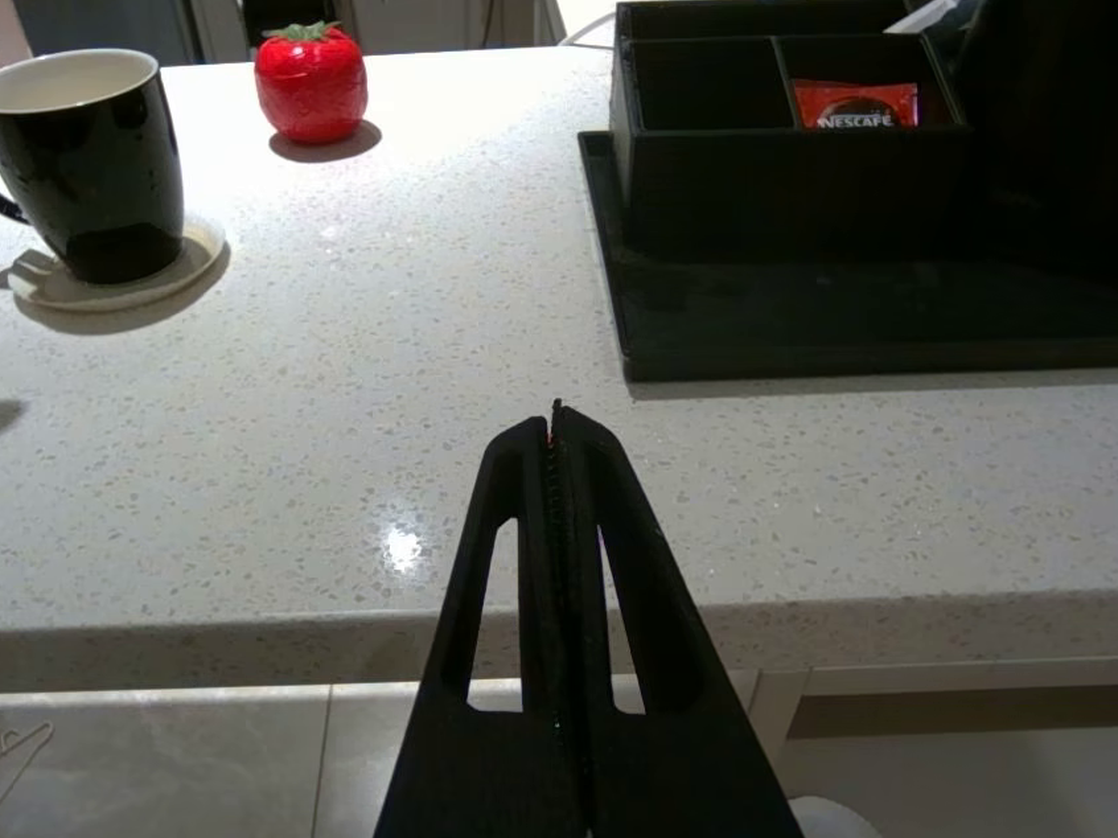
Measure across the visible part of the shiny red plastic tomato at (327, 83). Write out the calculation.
True size ≈ 7.1 cm
Edges: (257, 91), (366, 79)
Apparent size = √((366 - 257)² + (91 - 79)²) = 110 px
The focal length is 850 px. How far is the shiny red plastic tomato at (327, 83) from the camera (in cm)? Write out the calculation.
Distance from the camera = focal length × true size / apparent size = 850 × 7.1 / 110 = 54.9 cm
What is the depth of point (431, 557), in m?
0.294
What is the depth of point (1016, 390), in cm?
34.3
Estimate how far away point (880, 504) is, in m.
0.300
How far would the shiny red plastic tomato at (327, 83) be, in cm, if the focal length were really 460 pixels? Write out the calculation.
Distance from the camera = focal length × true size / apparent size = 460 × 7.1 / 110 = 29.7 cm
